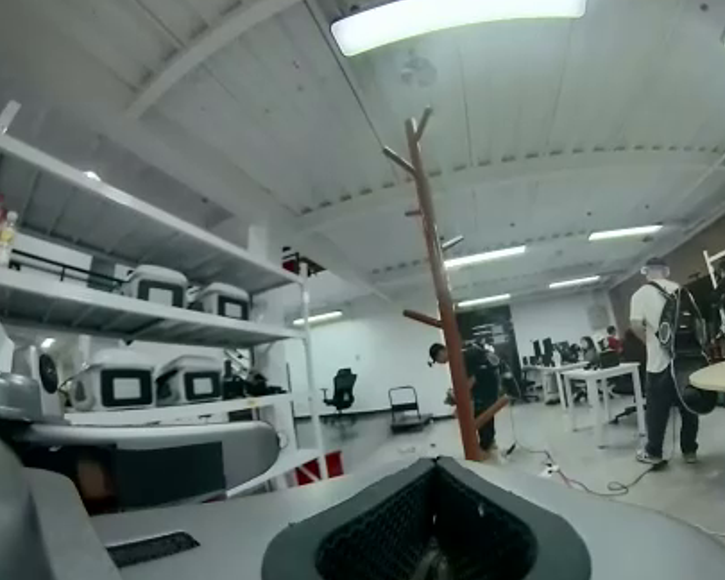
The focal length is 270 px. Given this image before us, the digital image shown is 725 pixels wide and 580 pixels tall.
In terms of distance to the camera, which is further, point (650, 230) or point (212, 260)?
point (650, 230)

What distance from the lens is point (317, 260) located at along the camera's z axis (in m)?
3.448

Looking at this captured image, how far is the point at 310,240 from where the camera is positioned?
10.406 feet

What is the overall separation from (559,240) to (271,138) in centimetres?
393.8

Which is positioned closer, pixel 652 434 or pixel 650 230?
pixel 652 434

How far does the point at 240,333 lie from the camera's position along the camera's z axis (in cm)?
157.0

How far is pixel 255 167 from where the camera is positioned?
7.409 feet

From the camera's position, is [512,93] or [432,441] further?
[432,441]

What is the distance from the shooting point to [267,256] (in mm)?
2390

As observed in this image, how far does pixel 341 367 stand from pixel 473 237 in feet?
11.519

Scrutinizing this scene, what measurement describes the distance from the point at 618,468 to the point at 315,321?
5.433m

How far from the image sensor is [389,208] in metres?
2.623

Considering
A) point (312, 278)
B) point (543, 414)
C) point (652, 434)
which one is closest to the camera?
point (652, 434)

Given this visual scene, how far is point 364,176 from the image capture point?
97.55 inches

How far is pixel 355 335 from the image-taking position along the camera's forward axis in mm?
5363

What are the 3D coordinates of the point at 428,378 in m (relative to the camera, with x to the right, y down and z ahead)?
(1.198, 1.653, 4.723)

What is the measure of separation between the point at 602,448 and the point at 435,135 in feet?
10.167

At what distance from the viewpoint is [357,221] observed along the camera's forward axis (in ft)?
10.449

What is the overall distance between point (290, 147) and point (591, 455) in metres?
3.592

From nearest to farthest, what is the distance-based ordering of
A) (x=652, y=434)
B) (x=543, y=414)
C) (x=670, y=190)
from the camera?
(x=652, y=434) < (x=670, y=190) < (x=543, y=414)

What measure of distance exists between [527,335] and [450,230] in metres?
2.664

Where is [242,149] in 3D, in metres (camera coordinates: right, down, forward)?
(-0.967, -1.097, 2.056)

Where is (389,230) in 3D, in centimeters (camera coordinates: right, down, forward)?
(32.2, -76.1, 341.1)
